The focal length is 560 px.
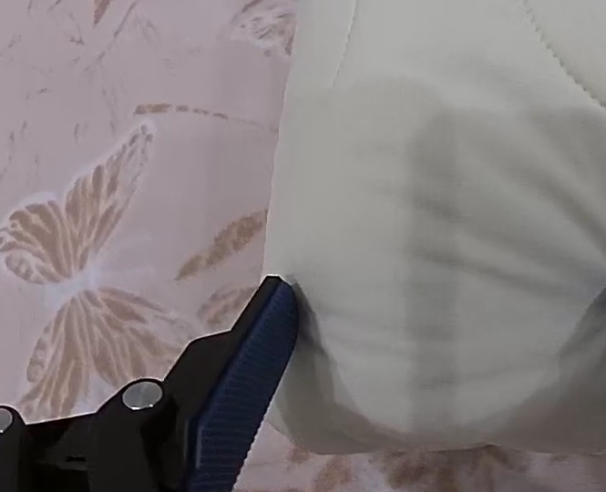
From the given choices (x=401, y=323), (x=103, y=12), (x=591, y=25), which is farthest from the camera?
(x=103, y=12)

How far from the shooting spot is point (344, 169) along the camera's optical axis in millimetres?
116

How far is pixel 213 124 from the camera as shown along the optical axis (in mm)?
238

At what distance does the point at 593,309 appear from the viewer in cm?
10.3

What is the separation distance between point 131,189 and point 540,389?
18.6 cm

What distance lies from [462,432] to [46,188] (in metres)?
0.218

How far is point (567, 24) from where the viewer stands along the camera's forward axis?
9.6 centimetres

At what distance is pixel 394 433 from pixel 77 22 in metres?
0.284

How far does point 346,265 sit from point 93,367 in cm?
14.3

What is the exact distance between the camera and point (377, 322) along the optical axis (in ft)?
0.382

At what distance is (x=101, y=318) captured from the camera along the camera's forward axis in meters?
0.219

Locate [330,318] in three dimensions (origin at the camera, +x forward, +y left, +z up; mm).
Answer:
(122, -5, -16)

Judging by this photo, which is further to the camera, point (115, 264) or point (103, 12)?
point (103, 12)

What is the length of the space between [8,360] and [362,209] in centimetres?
19.5

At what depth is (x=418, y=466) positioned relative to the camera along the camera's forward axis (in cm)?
16.9

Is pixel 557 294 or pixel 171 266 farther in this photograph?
pixel 171 266

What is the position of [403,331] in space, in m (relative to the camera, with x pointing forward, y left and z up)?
(0.115, -0.020, -0.018)

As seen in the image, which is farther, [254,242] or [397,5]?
[254,242]

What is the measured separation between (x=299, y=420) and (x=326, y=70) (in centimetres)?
8.3

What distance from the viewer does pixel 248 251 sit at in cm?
21.2

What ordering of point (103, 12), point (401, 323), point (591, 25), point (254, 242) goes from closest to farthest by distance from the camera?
point (591, 25)
point (401, 323)
point (254, 242)
point (103, 12)

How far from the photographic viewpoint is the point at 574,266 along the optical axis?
102 millimetres

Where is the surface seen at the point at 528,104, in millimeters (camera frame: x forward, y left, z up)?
(99, -43, 27)
